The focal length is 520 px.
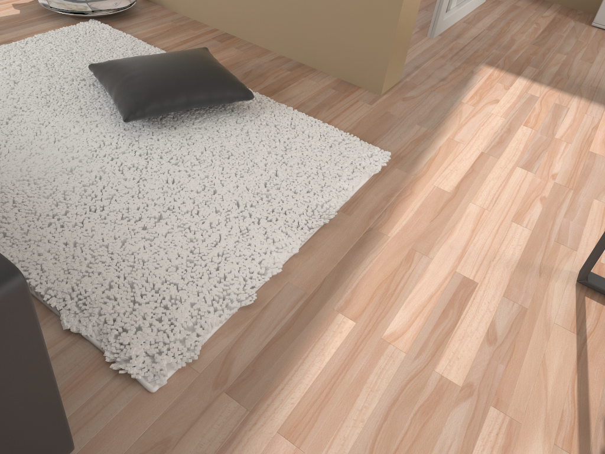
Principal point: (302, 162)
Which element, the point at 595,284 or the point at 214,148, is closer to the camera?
the point at 595,284

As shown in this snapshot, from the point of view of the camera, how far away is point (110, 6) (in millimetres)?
3254

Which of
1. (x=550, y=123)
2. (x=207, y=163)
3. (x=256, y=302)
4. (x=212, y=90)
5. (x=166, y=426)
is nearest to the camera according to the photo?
(x=166, y=426)

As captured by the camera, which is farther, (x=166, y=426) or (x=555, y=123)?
(x=555, y=123)

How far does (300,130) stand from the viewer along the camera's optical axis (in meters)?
2.37

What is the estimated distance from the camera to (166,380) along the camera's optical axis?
4.44 ft

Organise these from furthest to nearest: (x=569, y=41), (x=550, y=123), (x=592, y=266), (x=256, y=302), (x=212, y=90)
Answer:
(x=569, y=41), (x=550, y=123), (x=212, y=90), (x=592, y=266), (x=256, y=302)

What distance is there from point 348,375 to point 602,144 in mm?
1993

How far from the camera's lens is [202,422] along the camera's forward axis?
51.1 inches

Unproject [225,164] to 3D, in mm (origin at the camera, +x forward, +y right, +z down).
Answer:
(2102, -309, 8)

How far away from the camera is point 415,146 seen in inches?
96.2

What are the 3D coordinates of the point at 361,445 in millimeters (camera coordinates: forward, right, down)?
(1299, 147, 706)

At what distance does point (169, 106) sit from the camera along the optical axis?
2.20 meters

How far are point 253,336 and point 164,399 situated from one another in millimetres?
294

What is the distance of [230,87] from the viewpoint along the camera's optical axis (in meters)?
2.33

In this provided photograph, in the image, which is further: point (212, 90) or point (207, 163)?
point (212, 90)

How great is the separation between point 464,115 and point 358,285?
54.7 inches

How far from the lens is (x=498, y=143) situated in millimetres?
2554

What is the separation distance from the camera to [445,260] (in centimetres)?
186

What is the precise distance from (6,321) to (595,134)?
2.82 m

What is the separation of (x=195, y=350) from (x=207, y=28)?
2302 millimetres

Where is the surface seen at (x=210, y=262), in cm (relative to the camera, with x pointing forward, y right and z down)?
(167, -30, 32)

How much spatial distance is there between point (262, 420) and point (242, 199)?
0.81 m
